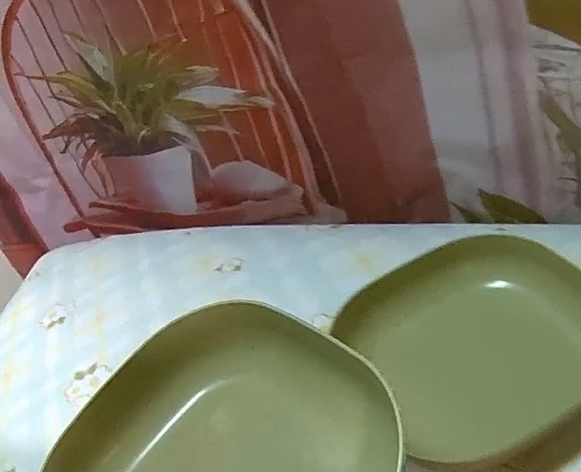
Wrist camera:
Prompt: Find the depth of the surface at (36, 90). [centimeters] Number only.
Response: 64.1

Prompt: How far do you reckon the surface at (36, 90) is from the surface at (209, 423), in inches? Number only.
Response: 23.4

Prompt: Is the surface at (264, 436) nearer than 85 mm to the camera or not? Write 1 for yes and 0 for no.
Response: 0

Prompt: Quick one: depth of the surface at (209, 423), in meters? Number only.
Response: 0.188

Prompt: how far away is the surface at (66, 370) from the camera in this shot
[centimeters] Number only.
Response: 44.8

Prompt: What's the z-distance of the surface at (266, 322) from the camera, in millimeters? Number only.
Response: 191

